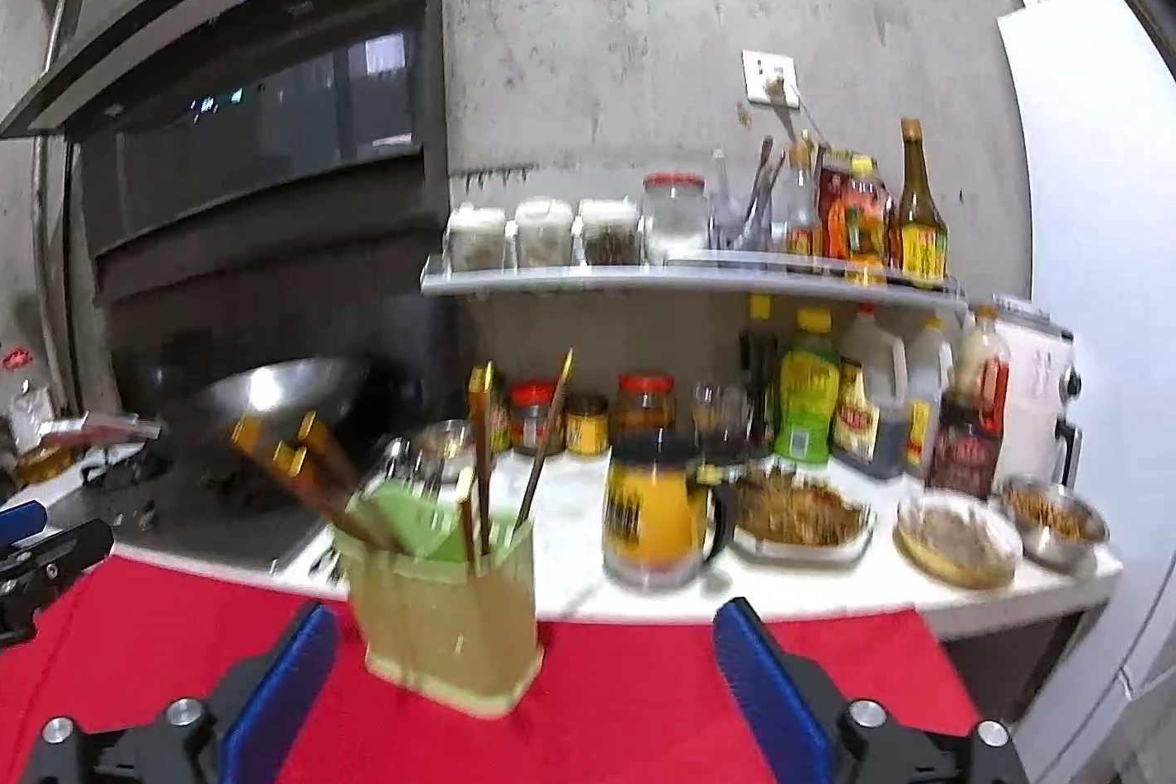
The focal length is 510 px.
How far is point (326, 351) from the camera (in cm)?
84.9
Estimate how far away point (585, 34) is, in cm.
56.8
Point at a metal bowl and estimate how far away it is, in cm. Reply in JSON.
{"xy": [445, 449], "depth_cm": 75.2}
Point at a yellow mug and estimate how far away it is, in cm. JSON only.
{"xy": [656, 504], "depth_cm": 43.3}
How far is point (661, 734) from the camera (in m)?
0.32
